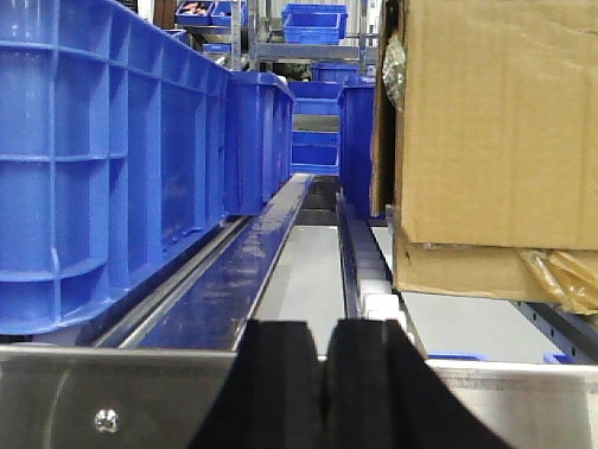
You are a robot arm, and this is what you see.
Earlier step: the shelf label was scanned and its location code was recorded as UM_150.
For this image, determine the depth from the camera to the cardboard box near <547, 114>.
35.1 cm.

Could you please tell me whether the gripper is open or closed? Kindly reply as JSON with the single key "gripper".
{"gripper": "closed"}

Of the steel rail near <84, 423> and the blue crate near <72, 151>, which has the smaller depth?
The steel rail.

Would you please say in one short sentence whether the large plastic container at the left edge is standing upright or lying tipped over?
The large plastic container on the left is standing upright.

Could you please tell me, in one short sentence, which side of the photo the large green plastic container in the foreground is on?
The large plastic container in the foreground is on the left, but it is blue rather than green.

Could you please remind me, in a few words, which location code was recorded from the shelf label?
Location code UM_150.

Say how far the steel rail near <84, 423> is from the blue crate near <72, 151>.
12.8 cm.

